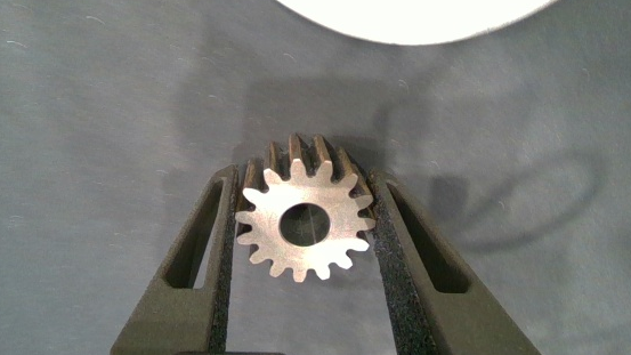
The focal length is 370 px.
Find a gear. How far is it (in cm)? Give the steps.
Pixel: (332, 200)
Opposite edges: (301, 139), (307, 270)
Apparent size = √((307 − 301)² + (270 − 139)²) = 131 px
Physical size ≈ 4.3 cm
Depth = focal length × physical size ÷ apparent size = 370 × 4.3 ÷ 131 = 12.1 cm
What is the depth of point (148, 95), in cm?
11.9
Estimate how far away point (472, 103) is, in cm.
11.9
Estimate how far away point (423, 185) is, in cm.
13.1
